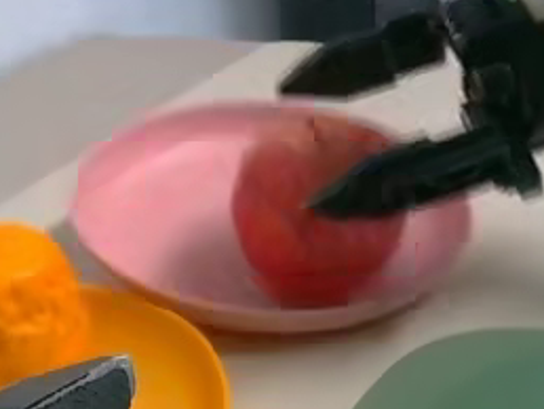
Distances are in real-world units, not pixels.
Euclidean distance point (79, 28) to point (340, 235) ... 60.1 cm
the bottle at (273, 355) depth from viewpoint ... not found
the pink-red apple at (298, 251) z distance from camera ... 34.1 cm
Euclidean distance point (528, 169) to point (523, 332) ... 6.7 cm
